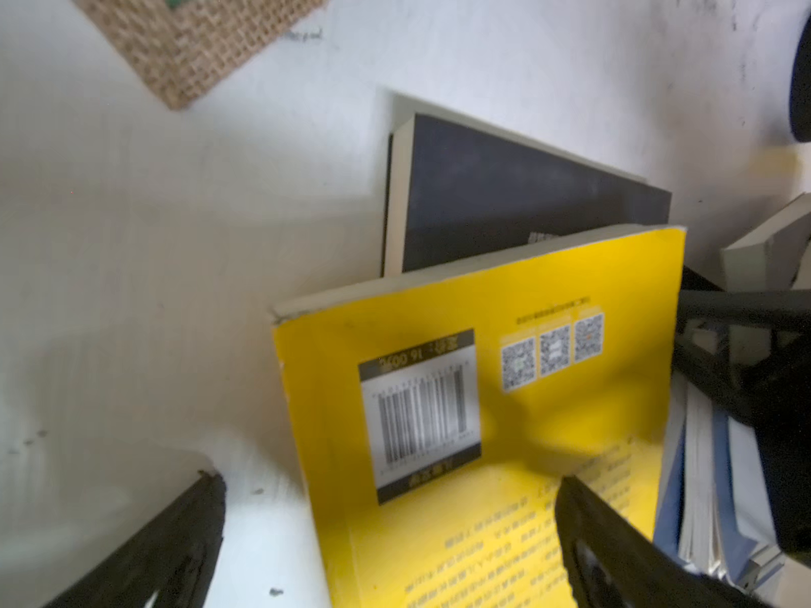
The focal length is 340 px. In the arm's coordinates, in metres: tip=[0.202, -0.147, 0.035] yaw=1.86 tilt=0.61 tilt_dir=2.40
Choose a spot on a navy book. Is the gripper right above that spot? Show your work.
Navy book: pixel (511, 194)
Going straight down, the gripper lands at: (390, 494)
Gap right in the picture ≈ 0.052 m
Gap up in the picture ≈ 0.080 m
Picture right, in the arm's axes = (cos(yaw), sin(yaw)) = (cos(1.86), sin(1.86)) = (-0.285, 0.958)
Picture up, in the arm's axes = (-sin(yaw), cos(yaw)) = (-0.958, -0.285)
Move = gap right * picture right + gap up * picture up = 0.052 * (-0.285, 0.958) + 0.080 * (-0.958, -0.285) = (-0.091, 0.027) m
Target = tip + move = (0.202, -0.147) + (-0.091, 0.027) = (0.111, -0.120) m
Length of the move = sqrt((-0.091)^2 + 0.027^2) = 0.095 m
Lined up (within 0.02 m)? 0.095 >= 0.02, so no
